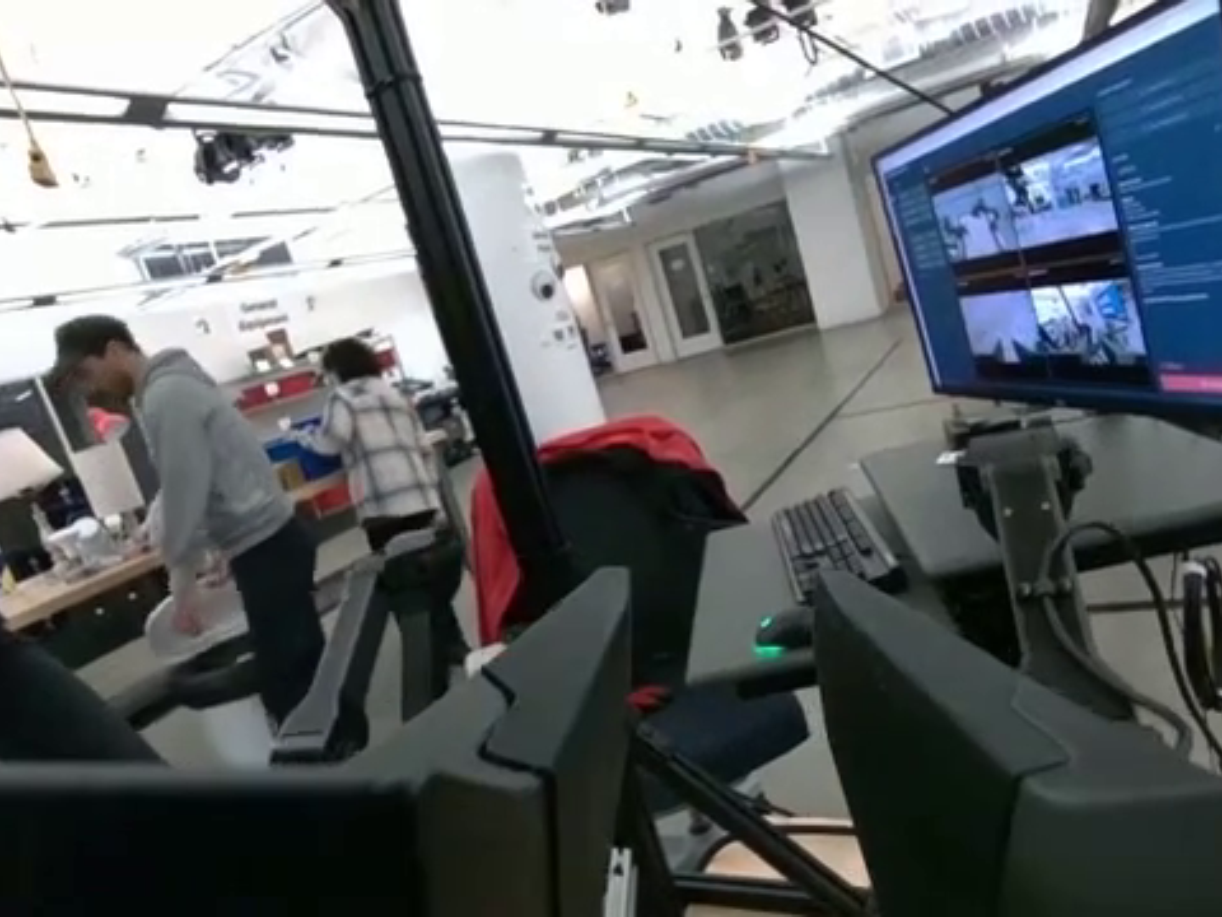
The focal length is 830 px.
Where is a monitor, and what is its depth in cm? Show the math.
Pixel: (1083, 199)
Endpoints: (1053, 61), (1123, 411)
Size in pixels = √((1123 - 1053)² + (411 - 61)²) = 357 px
Actual size ≈ 41.8 cm
Depth = focal length · actual size / size in pixels = 830 · 41.8 / 357 = 97.2 cm
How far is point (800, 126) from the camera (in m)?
5.746
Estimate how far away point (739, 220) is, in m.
5.897
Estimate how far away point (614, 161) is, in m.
5.701
